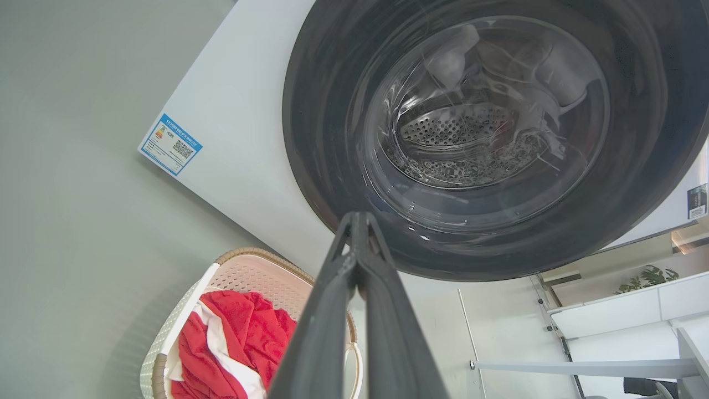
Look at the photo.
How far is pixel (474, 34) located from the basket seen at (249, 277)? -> Looks like 46.1 centimeters.
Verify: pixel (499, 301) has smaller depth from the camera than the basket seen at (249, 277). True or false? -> False.
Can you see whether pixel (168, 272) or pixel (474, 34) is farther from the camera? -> Pixel (168, 272) is further away.
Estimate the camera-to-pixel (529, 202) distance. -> Roughly 39.2 centimeters from the viewpoint.
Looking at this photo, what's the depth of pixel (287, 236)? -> Roughly 52.2 centimeters.
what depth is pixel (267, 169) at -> Roughly 41.4 centimeters from the viewpoint.
